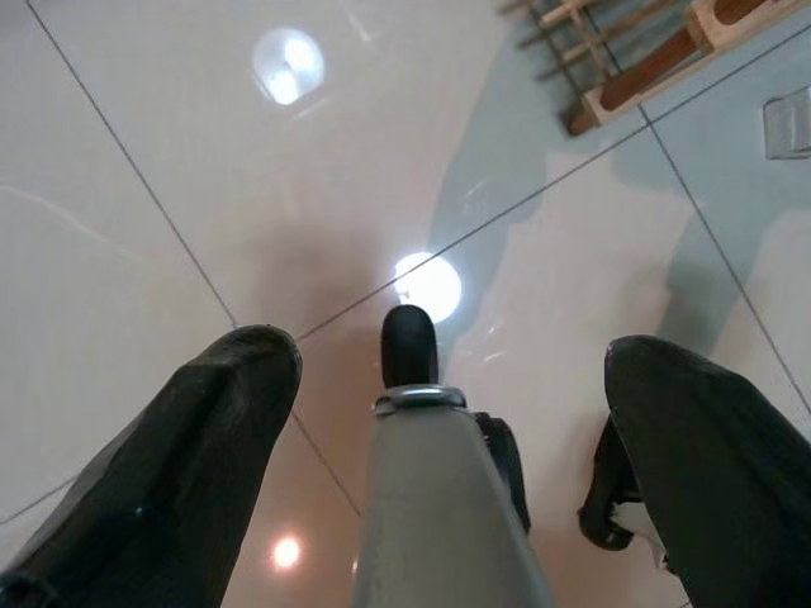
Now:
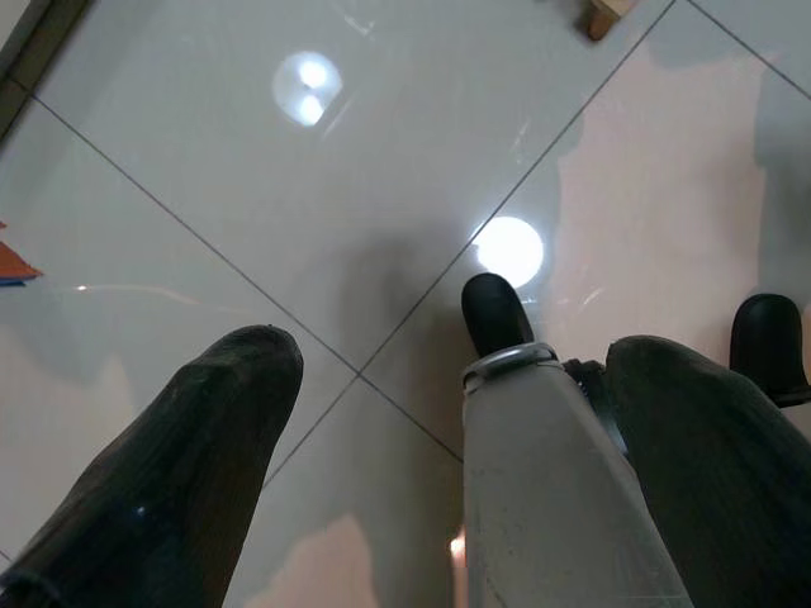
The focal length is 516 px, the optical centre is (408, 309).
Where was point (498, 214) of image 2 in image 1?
[442, 255]
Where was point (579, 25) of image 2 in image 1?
[563, 117]
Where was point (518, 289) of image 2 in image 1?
[436, 330]
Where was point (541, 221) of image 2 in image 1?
[476, 274]
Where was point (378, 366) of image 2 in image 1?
hidden
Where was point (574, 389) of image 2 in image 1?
[482, 441]
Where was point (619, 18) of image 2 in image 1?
[598, 124]
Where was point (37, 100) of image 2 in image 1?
out of view
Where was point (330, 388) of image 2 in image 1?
hidden
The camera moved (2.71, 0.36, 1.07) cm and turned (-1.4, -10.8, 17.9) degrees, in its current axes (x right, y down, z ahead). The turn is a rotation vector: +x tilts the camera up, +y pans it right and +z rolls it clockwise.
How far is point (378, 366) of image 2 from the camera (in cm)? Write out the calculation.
In image 1: hidden, so can't triangulate
Depth: about 67.5 cm
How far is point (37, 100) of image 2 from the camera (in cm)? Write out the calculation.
In image 1: out of view, so can't triangulate
Depth: about 65.9 cm
